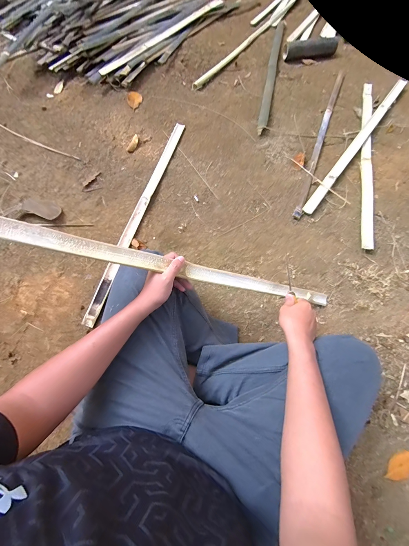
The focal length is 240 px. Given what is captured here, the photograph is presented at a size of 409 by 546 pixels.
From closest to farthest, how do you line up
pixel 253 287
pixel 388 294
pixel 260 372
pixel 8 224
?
pixel 8 224, pixel 260 372, pixel 253 287, pixel 388 294

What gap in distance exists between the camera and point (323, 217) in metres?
0.848

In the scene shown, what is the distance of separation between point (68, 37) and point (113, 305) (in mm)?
1419

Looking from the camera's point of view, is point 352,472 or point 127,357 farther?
point 352,472

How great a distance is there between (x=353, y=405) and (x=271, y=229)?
0.576 meters

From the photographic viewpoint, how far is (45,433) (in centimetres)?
36.2

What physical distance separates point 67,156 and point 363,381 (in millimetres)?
1268

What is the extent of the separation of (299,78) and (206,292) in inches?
45.37

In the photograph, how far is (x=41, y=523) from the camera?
186 millimetres

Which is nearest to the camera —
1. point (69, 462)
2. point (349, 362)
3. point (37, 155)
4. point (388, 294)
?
point (69, 462)

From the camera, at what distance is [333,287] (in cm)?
75.9

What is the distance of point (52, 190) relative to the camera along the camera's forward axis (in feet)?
3.110

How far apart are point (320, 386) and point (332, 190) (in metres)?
0.768

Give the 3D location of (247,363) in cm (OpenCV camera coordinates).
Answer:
(9.9, 20.9, 54.7)

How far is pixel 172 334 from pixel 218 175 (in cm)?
67.8

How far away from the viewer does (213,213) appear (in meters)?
0.887

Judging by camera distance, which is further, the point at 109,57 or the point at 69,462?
the point at 109,57

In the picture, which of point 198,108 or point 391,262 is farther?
point 198,108

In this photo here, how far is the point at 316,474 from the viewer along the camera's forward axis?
301mm

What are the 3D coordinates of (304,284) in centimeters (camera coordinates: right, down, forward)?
(32.1, 3.6, 76.5)

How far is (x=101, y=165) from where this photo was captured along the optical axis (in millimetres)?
1004

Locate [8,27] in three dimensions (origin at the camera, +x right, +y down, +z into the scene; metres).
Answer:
(-1.164, -1.457, 1.412)

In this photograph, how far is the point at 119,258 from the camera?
0.448 metres
